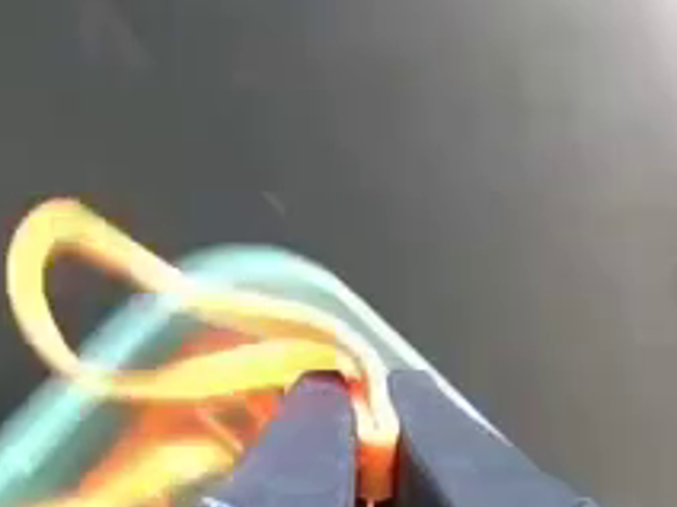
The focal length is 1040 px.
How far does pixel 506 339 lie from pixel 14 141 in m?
0.140

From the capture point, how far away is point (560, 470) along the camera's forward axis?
11.31 inches

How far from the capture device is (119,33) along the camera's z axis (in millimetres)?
264

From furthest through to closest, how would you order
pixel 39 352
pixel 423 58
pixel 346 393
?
pixel 423 58, pixel 39 352, pixel 346 393

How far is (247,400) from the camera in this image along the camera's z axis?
8.99 inches

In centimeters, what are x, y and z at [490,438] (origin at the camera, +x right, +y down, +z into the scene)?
(1.3, 1.6, 8.8)

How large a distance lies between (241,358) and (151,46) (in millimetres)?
90

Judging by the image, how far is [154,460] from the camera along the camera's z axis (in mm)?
225

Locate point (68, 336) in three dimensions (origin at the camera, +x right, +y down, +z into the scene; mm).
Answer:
(-66, 20, 248)

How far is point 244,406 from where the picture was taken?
229mm

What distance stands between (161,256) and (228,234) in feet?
0.061

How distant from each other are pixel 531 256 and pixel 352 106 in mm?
66

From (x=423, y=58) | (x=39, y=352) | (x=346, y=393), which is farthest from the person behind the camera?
(x=423, y=58)

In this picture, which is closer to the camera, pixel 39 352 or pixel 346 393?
pixel 346 393

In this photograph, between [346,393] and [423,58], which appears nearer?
[346,393]

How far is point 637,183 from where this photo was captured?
1.019 feet

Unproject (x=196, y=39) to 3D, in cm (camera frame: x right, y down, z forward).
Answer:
(-3.8, -5.6, 27.1)

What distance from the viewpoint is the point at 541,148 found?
0.988 ft

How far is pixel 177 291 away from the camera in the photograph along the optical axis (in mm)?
258

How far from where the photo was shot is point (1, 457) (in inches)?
9.29

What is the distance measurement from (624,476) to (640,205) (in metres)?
0.079

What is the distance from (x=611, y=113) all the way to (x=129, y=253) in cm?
14.9
